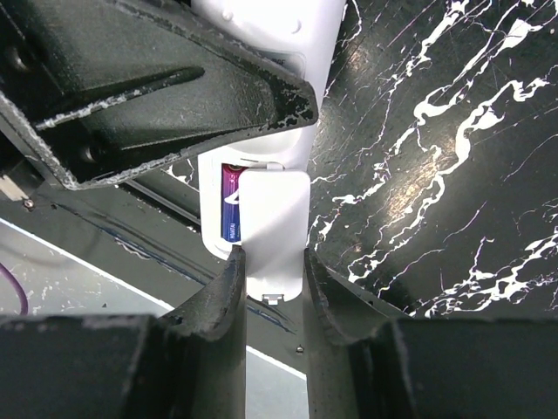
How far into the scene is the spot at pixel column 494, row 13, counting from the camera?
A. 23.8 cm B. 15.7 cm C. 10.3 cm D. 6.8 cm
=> A. 23.8 cm
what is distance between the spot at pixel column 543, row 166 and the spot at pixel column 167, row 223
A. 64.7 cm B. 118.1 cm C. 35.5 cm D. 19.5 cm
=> C. 35.5 cm
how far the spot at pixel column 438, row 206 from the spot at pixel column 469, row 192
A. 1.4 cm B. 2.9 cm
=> B. 2.9 cm
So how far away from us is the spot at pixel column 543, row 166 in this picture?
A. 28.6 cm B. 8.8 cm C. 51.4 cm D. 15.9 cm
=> A. 28.6 cm
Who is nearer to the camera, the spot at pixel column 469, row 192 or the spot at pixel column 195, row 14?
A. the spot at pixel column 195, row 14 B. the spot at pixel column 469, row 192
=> A. the spot at pixel column 195, row 14
